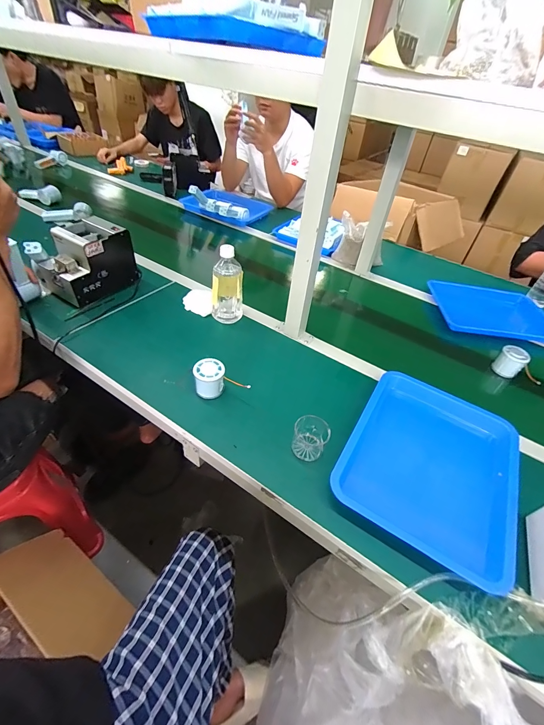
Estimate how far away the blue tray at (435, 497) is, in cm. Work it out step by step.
Opposite edges: (329, 477), (515, 575)
True span ≈ 36.8 cm
Span in pixels = √((515 - 329)² + (575 - 477)²) = 210 px
Focal length ≈ 320 px
Distance = focal length · true span / span in pixels = 320 · 36.8 / 210 = 56.1 cm
